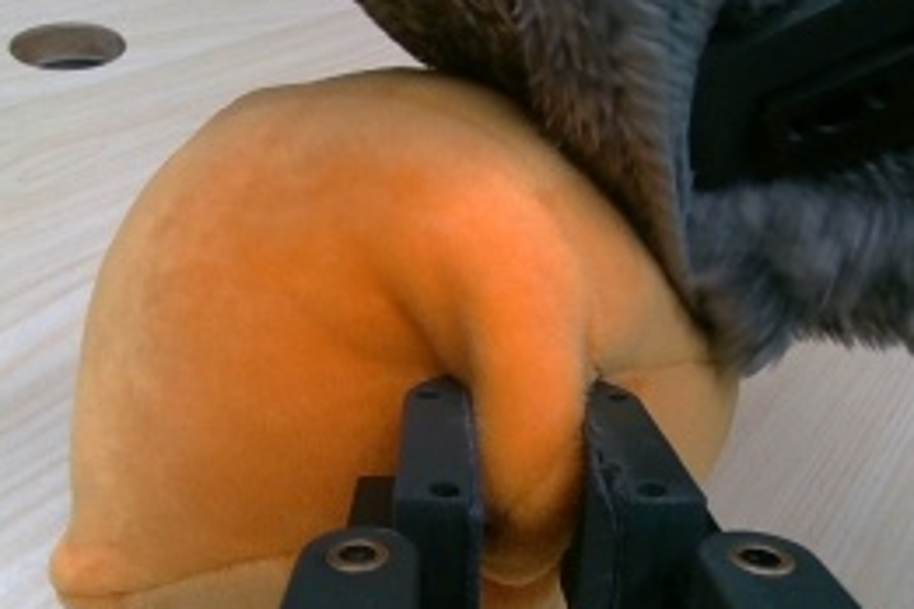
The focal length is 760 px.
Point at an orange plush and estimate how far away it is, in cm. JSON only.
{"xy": [372, 246], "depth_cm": 9.7}
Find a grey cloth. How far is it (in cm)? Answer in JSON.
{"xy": [908, 250], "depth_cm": 11.2}
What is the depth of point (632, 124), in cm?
10.9
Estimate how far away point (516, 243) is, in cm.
9.3
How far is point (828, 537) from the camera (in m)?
0.218
